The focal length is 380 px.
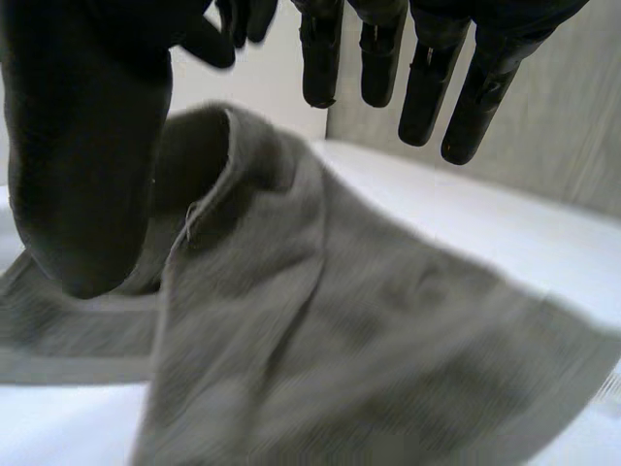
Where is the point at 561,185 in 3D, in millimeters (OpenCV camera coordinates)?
(425, -73, 633)

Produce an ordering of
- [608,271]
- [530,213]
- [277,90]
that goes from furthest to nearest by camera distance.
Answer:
[277,90], [530,213], [608,271]

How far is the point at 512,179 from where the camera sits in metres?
0.687

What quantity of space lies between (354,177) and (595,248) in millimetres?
390

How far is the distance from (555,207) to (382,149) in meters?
0.376

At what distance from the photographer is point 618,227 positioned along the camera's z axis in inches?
22.32

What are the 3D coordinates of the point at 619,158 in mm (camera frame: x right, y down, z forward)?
(469, -107, 568)

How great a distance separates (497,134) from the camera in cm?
68.8

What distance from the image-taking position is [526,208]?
62.0 centimetres

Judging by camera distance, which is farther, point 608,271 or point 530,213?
point 530,213

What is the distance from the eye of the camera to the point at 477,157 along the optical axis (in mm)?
723

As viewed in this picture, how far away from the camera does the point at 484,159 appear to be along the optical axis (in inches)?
28.18

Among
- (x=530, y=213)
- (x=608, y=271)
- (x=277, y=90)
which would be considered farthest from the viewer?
(x=277, y=90)

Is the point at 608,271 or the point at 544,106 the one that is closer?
the point at 608,271

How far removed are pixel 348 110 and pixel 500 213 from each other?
47.5 cm

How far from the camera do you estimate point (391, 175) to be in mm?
749

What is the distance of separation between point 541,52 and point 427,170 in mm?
272

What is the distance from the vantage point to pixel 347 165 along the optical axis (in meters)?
0.791

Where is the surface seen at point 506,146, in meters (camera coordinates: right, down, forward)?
(0.357, -0.150, 0.683)

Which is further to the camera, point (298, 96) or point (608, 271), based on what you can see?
point (298, 96)

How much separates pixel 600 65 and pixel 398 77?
1.160ft

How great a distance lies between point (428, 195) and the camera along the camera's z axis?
0.649 metres

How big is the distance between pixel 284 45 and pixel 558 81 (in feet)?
1.683
